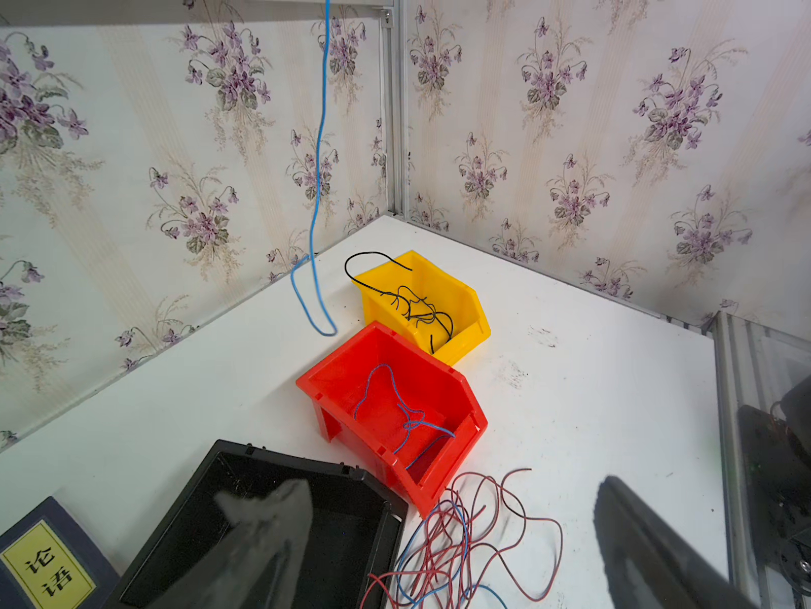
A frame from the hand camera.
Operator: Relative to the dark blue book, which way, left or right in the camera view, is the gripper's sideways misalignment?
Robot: Right.
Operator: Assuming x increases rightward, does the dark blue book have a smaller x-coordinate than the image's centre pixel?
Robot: Yes.
